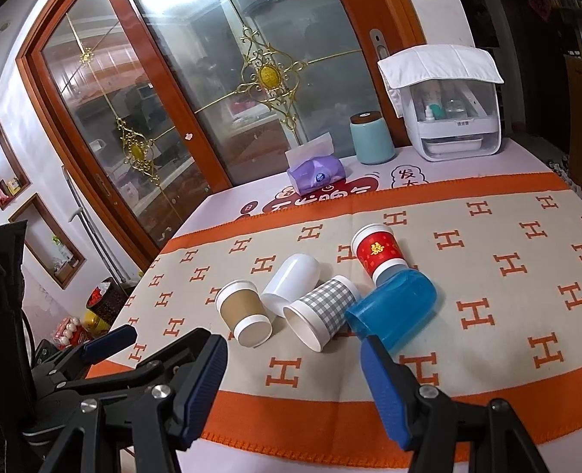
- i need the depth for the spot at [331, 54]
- 64.2cm
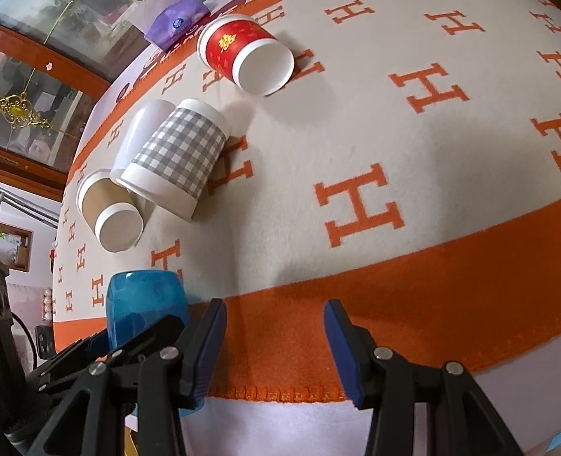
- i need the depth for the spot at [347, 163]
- 15.4cm
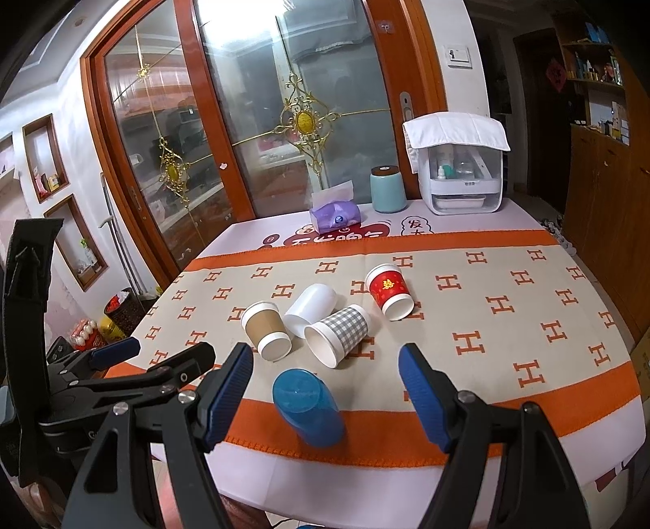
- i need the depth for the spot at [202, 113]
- 70.3cm
